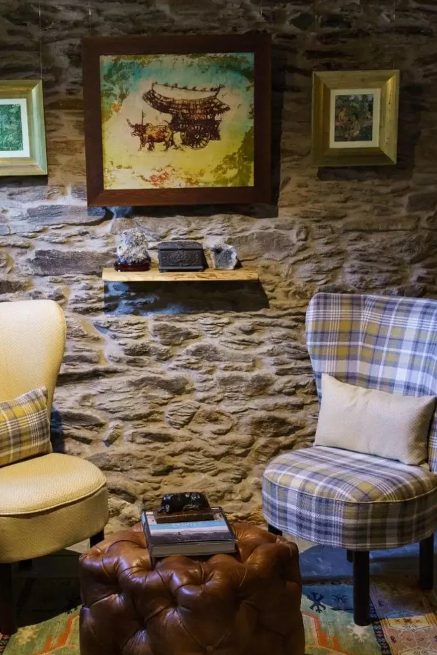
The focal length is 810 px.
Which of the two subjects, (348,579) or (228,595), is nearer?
(228,595)

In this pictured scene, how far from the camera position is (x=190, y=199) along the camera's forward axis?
12.3ft

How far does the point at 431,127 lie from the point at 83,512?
235 cm

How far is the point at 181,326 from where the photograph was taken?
3.85 m

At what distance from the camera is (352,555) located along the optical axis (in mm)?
3442

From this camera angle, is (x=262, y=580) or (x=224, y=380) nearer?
(x=262, y=580)

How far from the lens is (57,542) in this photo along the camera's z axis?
2.94 meters

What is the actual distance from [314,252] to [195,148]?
74cm

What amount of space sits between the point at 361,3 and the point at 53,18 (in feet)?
4.60

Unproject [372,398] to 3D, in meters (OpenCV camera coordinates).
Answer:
(0.63, 0.29, 3.34)

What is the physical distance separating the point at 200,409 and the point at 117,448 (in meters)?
0.45

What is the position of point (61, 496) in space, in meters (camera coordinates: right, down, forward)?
(-0.58, 0.62, 2.94)

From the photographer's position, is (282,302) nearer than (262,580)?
No

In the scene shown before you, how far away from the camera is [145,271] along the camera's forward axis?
3691 mm

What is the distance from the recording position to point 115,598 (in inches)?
97.1

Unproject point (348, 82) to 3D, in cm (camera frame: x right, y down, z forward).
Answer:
(59, -111, 371)

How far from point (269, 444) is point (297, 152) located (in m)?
1.40

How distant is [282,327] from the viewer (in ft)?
12.7

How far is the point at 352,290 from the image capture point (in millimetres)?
3879

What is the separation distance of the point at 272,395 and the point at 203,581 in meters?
1.60

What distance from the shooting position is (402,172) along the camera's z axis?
3828mm
